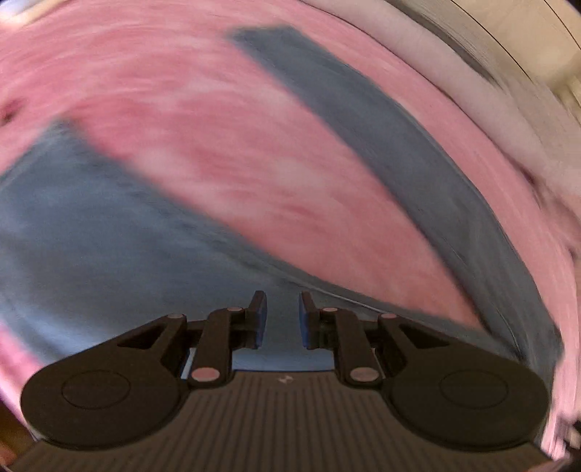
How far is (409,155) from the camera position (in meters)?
0.349

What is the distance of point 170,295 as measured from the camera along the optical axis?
0.171 metres

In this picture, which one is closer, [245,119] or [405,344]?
[405,344]

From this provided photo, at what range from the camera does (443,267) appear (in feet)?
0.958

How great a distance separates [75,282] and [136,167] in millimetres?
108

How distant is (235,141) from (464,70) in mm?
577

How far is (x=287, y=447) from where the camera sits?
0.039m

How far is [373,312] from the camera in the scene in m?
0.224

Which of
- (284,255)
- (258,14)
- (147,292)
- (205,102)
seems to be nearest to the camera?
(147,292)

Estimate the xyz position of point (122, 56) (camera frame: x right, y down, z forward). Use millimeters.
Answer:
(-219, -230, 245)

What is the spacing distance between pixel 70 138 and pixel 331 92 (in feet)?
1.069

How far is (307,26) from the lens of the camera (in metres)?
0.416

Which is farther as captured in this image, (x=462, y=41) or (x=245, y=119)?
(x=462, y=41)

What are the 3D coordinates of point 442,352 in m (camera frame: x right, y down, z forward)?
(0.043, 0.034, 0.063)

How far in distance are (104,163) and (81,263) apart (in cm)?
9.0

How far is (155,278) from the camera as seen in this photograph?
171mm

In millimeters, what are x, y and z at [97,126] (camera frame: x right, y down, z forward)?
(-188, -103, 199)

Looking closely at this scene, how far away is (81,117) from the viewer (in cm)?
19.5

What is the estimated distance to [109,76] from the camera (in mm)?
227

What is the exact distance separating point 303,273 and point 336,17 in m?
0.612

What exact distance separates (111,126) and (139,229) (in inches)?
4.73

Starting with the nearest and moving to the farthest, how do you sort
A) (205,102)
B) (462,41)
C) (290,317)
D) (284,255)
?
(290,317)
(284,255)
(205,102)
(462,41)

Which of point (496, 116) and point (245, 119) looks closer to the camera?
point (245, 119)
